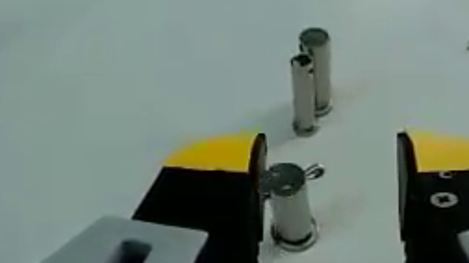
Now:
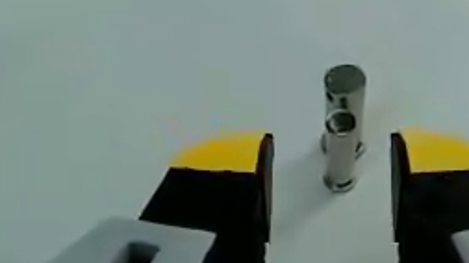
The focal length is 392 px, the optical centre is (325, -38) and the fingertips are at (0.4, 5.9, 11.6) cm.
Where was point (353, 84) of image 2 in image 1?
[318, 41]
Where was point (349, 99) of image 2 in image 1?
[314, 52]
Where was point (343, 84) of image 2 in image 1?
[312, 41]
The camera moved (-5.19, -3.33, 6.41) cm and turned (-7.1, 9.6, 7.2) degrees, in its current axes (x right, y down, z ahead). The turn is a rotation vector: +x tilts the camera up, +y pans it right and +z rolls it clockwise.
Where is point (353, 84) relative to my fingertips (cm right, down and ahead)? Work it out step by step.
In image 1: (318, 41)
Lens distortion: small
Corrected for the turn = (318, 41) rotated by (7.1, -9.6, -7.2) degrees = (259, -3)
Parallax in x = 259 − 353 = -94 px
Pixels from centre = 259 − 325 = -66 px
Depth = (focal length × move right − pixels from centre × move ahead) / parallax = (392 × (-5.19) − (-66) × 6.41) / (-94) = (-2034.48 − (-423.06)) / (-94) = -1611.42 / (-94) = 17.1 cm
Right of the camera ≈ 1.3 cm
Down from the camera ≈ 5.5 cm
Offset = (right, down, depth) − fingertips = (1.3, 5.5, 17.1) − (0.4, 5.9, 11.6) = (0.9, -0.4, 5.5) cm
Is that point where the fingertips would close? no
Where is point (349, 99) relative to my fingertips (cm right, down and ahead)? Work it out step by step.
In image 1: (314, 52)
Lens distortion: small
Corrected for the turn = (314, 52) rotated by (7.1, -9.6, -7.2) degrees = (257, 8)
Parallax in x = 257 − 349 = -92 px
Pixels from centre = 257 − 325 = -68 px
Depth = (focal length × move right − pixels from centre × move ahead) / parallax = (392 × (-5.19) − (-68) × 6.41) / (-92) = (-2034.48 − (-435.88)) / (-92) = -1598.6 / (-92) = 17.4 cm
Right of the camera ≈ 1.1 cm
Down from the camera ≈ 6.3 cm
Offset = (right, down, depth) − fingertips = (1.1, 6.3, 17.4) − (0.4, 5.9, 11.6) = (0.7, 0.4, 5.8) cm
Is that point where the fingertips would close? no
